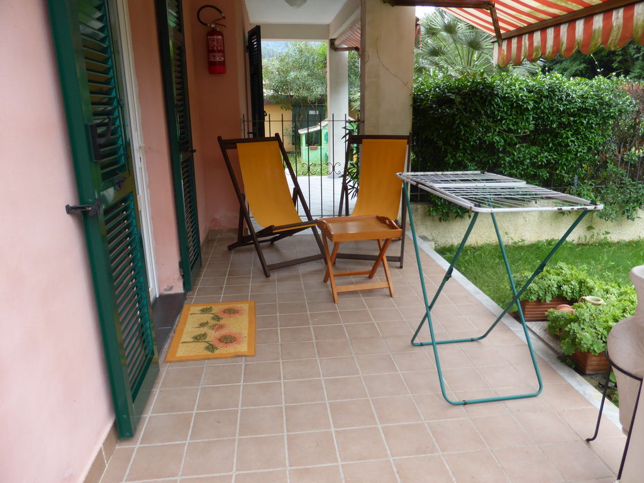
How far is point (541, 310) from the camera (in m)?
3.47
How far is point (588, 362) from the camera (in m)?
2.73
